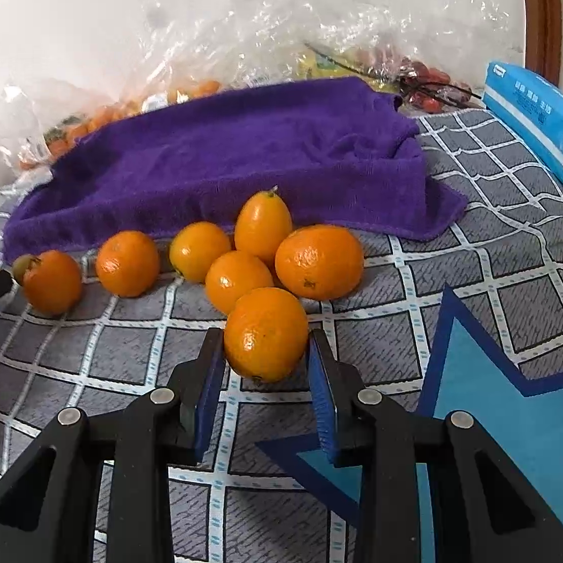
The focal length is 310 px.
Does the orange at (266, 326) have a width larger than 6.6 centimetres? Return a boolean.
False

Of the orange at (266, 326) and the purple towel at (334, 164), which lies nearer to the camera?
The orange.

